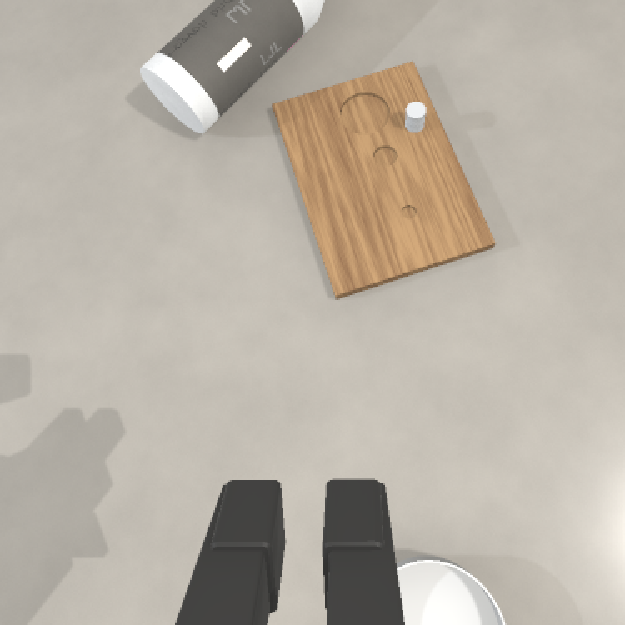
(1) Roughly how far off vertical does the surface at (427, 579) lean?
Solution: About 90 degrees.
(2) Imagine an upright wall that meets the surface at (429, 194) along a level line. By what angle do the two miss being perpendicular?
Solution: About 0 degrees.
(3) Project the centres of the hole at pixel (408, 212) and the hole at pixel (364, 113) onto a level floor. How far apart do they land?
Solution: About 3.3 inches.
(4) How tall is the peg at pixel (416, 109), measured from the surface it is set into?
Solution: About 0.7 inches.
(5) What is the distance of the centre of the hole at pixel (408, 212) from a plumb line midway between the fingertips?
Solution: About 6.8 inches.
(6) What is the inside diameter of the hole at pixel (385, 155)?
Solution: About 0.7 inches.
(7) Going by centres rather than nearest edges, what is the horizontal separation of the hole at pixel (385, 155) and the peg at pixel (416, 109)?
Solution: About 1.3 inches.
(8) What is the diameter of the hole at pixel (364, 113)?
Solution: About 1.4 inches.
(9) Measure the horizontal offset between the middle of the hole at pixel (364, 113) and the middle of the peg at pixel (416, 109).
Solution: About 1.5 inches.
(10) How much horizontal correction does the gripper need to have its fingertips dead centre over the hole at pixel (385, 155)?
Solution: About 8.4 inches.
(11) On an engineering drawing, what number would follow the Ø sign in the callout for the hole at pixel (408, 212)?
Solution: About 0.4 inches.
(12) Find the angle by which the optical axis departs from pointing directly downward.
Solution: About 16 degrees.
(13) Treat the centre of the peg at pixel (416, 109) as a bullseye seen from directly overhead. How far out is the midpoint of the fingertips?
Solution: About 9.5 inches.
